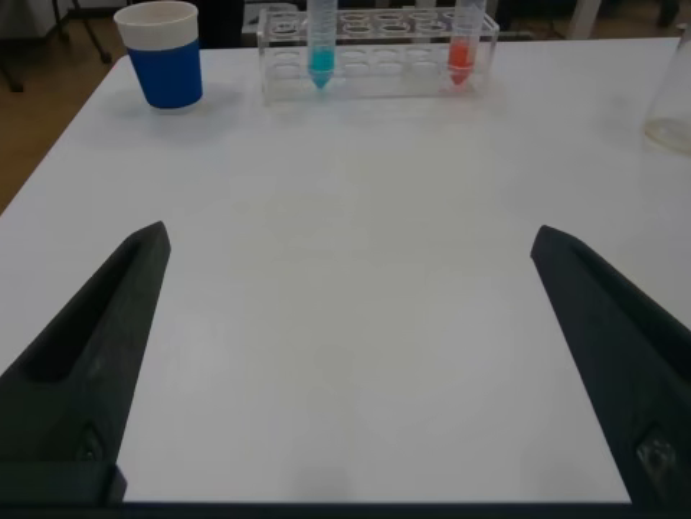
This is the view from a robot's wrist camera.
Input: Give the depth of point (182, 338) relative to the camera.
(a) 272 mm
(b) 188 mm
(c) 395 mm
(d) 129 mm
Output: a
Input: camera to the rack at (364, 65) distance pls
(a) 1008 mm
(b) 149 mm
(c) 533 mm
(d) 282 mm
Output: c
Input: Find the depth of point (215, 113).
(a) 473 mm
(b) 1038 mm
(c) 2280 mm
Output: a
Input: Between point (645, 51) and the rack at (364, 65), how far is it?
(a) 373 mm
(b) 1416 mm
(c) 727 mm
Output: a
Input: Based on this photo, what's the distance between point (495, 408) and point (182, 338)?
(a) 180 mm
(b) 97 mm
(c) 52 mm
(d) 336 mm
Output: a
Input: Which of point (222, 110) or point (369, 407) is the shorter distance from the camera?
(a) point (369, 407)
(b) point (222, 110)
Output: a
